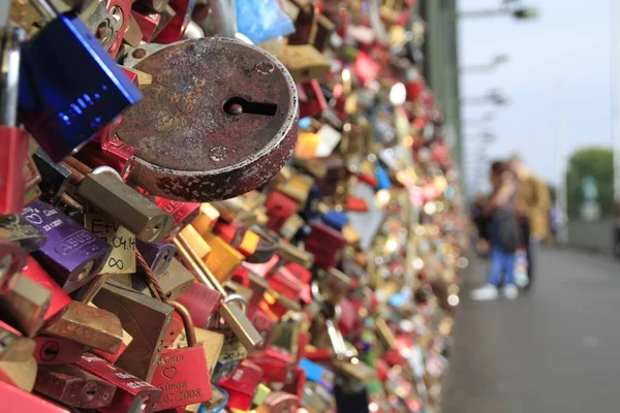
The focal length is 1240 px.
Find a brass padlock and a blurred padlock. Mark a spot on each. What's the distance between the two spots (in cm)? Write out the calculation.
Brass padlock: pixel (225, 307), depth: about 87.3 cm
Blurred padlock: pixel (73, 386), depth: about 64.7 cm
Offset in the image plane: about 6.8 cm
Depth offset = 87.3 - 64.7 = 22.6 cm
Distance = sqrt(offset in the image plane^2 + depth offset^2) = sqrt(6.8^2 + 22.6^2) = 23.6 cm
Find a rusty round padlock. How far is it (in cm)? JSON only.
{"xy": [210, 118], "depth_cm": 74.0}
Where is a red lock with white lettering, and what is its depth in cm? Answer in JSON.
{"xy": [183, 371], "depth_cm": 77.5}
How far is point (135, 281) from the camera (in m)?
0.79
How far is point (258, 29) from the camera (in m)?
0.97
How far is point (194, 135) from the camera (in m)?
0.73
